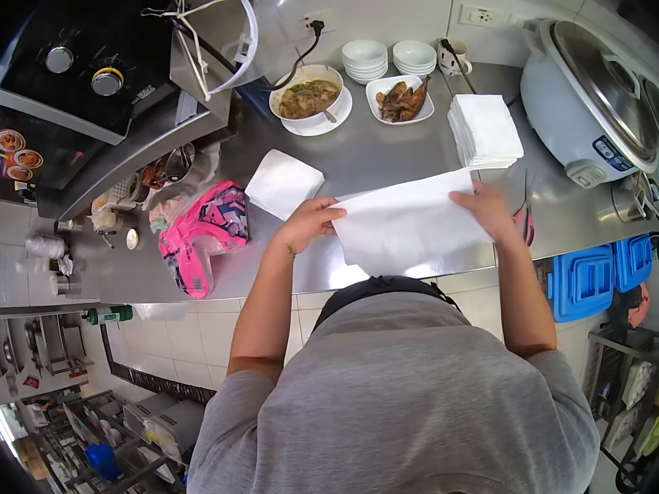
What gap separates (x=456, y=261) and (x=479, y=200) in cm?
20.5

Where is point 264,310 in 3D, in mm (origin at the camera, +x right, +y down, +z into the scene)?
(-103, 100, 384)

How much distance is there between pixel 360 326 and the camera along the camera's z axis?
1.050 feet

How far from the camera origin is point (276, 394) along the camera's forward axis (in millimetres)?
204

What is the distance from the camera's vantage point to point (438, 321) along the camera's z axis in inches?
11.98

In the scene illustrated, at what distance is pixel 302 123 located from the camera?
541 millimetres

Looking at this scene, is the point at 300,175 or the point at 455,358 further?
the point at 300,175

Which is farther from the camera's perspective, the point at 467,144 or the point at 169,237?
the point at 169,237

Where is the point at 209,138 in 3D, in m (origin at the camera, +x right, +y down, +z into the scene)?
(-0.365, -0.330, 0.653)

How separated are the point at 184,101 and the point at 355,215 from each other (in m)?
0.310

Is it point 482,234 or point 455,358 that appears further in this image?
point 482,234

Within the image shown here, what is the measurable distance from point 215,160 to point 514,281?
0.768 metres

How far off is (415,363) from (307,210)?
12.17 inches

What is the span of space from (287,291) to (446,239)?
0.266m

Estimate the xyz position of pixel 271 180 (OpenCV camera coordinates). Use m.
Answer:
(-0.134, -0.153, 0.559)

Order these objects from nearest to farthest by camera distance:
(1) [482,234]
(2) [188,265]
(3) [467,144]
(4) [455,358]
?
(4) [455,358], (1) [482,234], (3) [467,144], (2) [188,265]

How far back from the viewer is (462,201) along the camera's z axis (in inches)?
14.48

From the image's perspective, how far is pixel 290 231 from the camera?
408 millimetres

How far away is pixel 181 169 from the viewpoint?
0.634 m

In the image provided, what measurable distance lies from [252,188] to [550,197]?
0.766 m

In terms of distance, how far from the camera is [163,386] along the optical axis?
1685 millimetres

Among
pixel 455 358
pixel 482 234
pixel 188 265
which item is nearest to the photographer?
pixel 455 358

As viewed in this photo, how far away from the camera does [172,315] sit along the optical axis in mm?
1173
